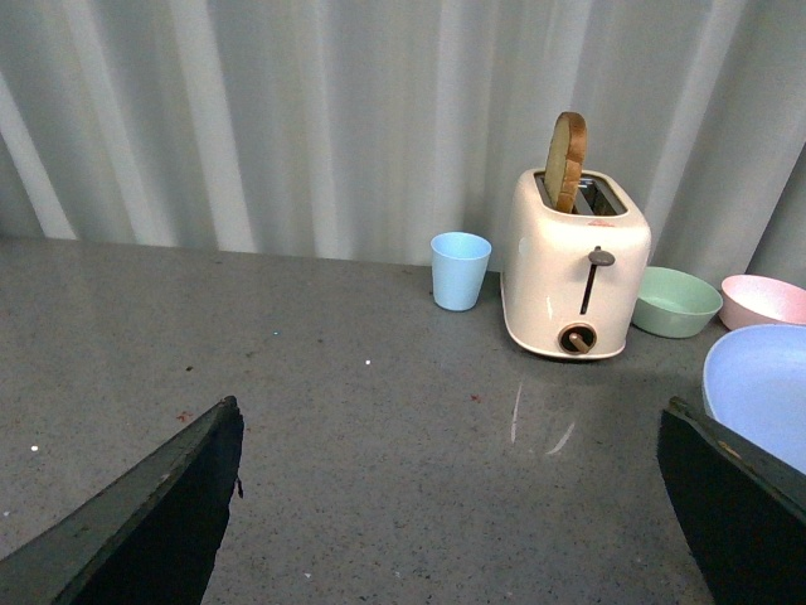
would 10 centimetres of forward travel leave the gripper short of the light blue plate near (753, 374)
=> yep
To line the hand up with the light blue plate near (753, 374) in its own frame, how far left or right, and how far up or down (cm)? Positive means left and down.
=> [-29.0, 19.0]
